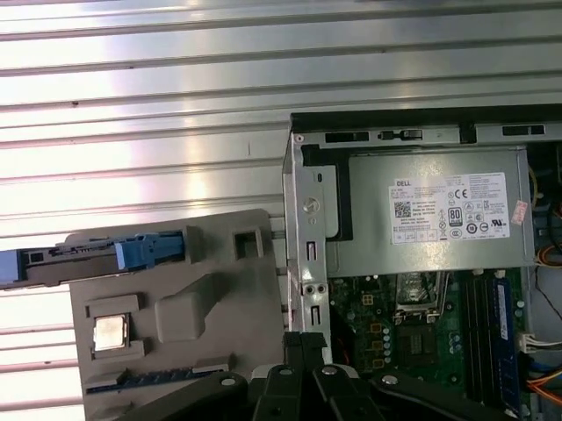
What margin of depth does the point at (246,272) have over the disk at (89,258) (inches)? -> 5.9 in
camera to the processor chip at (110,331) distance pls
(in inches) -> 13.9 in
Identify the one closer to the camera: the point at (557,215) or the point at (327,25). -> the point at (557,215)
